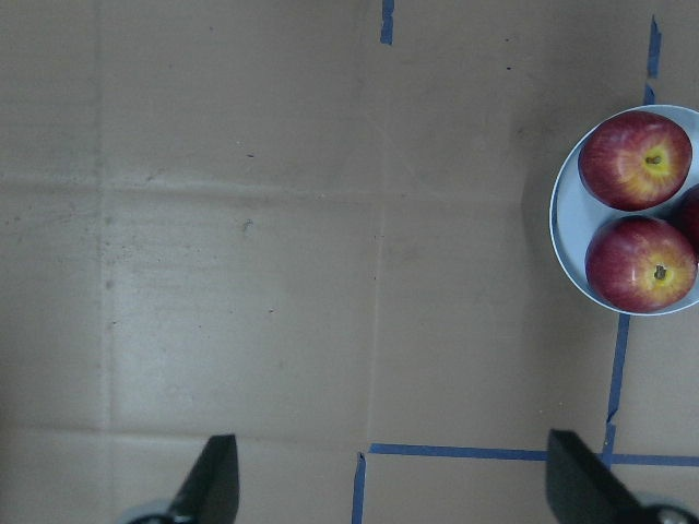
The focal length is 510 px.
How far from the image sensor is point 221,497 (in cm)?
12.9

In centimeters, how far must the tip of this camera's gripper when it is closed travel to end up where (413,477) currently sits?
36.3

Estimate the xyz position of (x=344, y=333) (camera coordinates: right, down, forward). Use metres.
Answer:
(-0.007, 0.066, 0.470)

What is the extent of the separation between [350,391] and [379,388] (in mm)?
28

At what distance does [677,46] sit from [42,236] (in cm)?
58.9

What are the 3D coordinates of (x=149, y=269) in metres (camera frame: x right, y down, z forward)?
(-0.184, 0.006, 0.461)

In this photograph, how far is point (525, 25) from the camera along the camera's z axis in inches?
17.29

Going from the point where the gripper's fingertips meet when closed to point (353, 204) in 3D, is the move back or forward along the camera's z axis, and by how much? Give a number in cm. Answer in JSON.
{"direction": "forward", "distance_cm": 29.6}

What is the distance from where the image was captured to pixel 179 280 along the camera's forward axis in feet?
1.518

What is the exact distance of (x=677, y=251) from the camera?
39.3 cm

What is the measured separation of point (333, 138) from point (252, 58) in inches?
3.83

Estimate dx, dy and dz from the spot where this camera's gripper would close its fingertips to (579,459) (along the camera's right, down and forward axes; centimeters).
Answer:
(4.5, -0.8, -3.4)

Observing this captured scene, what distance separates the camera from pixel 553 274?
465 millimetres

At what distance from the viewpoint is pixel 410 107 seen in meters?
0.447

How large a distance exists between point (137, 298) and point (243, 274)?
10.0 centimetres

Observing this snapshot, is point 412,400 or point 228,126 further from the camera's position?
point 412,400

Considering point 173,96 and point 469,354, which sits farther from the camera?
point 469,354

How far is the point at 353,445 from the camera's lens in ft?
1.584

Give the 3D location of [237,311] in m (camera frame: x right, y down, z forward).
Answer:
(-0.105, 0.046, 0.467)

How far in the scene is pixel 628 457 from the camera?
0.487 metres

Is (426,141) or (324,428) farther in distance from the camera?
(324,428)

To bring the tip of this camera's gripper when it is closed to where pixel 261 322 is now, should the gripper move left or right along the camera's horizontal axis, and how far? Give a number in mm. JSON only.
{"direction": "left", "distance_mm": 95}

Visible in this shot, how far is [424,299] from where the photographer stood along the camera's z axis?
46.7 cm

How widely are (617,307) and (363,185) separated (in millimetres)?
239

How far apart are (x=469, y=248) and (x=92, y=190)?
342 millimetres
